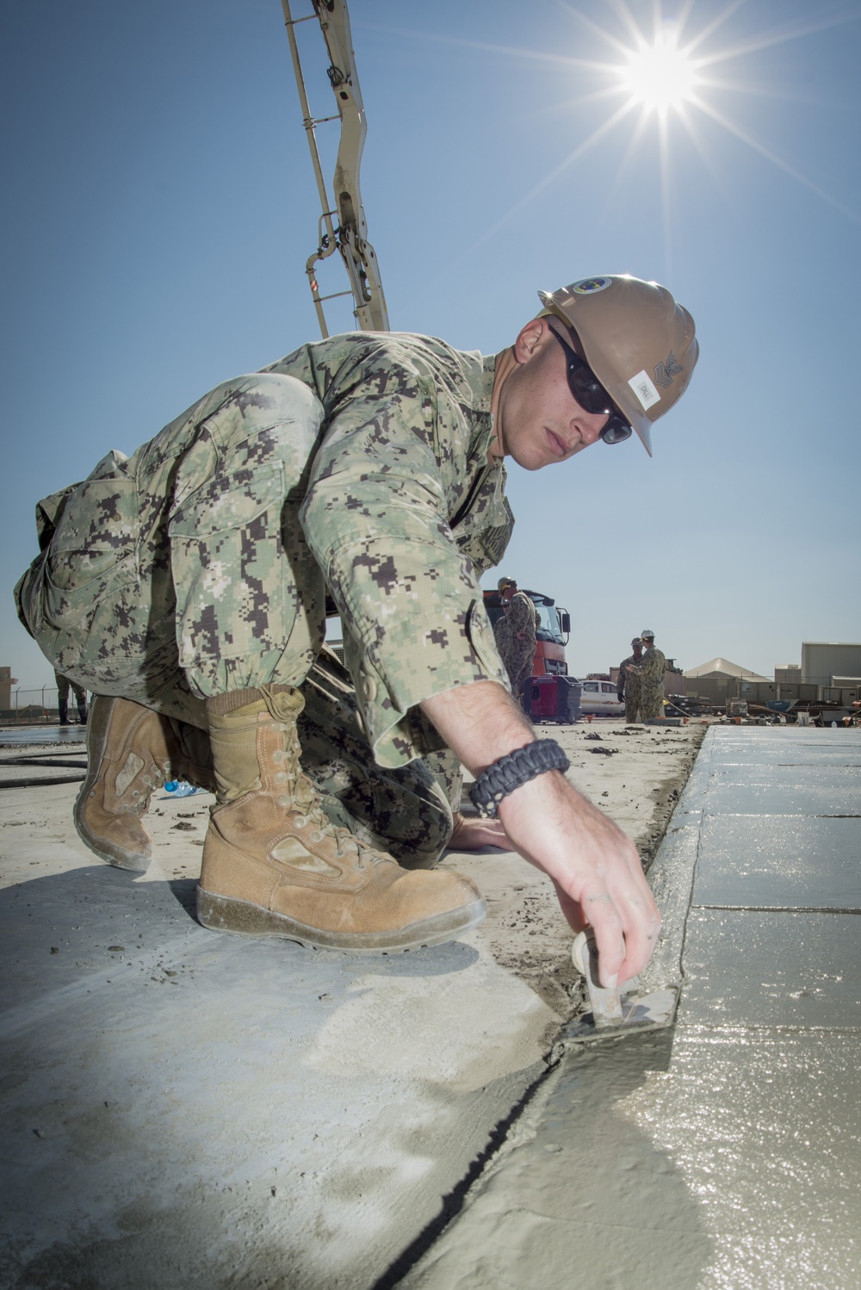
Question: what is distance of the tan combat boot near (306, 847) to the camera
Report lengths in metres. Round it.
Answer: Looks like 0.97 metres.

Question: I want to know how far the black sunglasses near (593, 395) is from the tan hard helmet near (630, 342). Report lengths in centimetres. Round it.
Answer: Around 10 centimetres.

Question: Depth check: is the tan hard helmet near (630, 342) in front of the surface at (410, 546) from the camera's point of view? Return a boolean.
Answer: False

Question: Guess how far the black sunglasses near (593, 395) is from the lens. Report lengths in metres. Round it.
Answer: Roughly 1.28 metres.

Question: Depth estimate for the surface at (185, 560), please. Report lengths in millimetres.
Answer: Its depth is about 1003 millimetres.

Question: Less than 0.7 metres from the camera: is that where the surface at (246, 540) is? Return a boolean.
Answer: False

